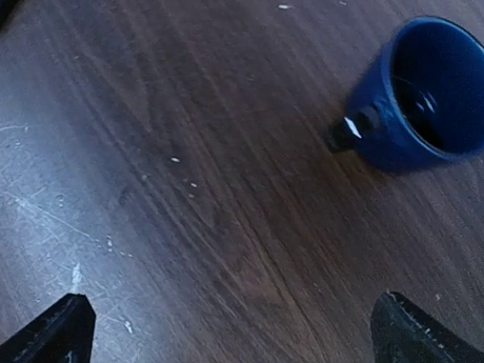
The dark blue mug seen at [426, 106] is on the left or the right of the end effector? Right
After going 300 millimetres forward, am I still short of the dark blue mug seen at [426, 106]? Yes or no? No
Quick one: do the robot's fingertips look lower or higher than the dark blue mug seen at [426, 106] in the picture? Lower
